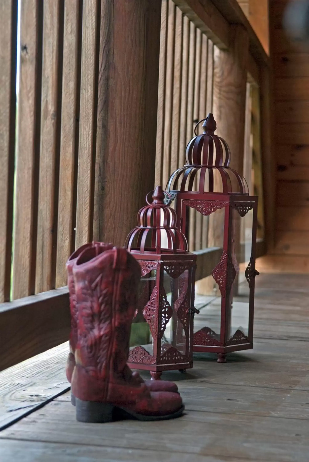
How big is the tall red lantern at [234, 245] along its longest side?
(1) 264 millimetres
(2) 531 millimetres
(2) 531 millimetres

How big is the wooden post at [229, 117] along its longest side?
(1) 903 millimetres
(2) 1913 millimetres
(1) 903 millimetres

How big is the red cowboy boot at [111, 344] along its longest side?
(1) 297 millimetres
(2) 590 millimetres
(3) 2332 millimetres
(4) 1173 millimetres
(1) 297 millimetres

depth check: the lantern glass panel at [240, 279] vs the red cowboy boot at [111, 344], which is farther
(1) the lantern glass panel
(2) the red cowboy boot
(1) the lantern glass panel

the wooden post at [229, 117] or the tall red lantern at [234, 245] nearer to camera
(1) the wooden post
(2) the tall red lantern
(2) the tall red lantern

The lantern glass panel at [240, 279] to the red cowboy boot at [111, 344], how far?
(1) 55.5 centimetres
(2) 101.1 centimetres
(1) 55.5 centimetres

